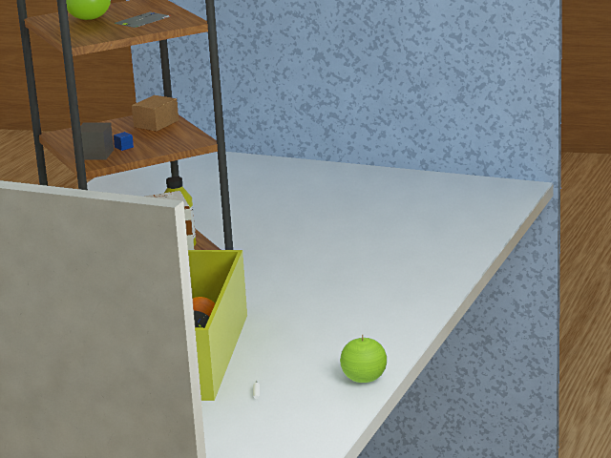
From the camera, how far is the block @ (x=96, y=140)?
approx. 2.77 meters
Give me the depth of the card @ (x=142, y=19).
approx. 2.79 meters
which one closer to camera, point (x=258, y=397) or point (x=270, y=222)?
point (x=258, y=397)
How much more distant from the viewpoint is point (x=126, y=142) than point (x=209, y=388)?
approx. 0.39 meters
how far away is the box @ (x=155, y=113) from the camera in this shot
approx. 2.89 meters
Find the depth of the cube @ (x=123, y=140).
approx. 2.81 meters
